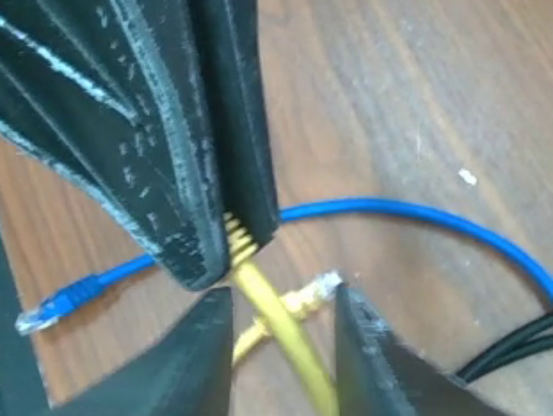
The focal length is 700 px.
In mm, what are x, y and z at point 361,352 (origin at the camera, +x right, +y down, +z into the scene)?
(13, 22, 104)

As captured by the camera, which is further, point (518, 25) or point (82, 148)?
point (518, 25)

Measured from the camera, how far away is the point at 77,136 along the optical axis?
0.139 metres

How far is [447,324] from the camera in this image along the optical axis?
310 millimetres

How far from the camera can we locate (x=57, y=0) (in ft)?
0.406

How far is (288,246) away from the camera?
1.098 ft

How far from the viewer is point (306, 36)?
362 mm

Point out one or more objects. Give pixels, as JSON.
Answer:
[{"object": "yellow cable", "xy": [308, 354]}]

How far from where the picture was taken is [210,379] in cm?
10.1

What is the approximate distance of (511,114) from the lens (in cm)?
32.9

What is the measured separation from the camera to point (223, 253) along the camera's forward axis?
0.137 m

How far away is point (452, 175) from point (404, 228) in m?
0.034

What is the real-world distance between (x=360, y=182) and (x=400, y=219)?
0.027 meters

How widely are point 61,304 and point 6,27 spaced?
22.9cm

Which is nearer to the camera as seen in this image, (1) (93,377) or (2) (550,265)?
(2) (550,265)

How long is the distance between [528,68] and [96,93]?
26.2cm

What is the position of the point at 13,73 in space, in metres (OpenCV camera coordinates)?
(-0.052, -0.027, 0.139)
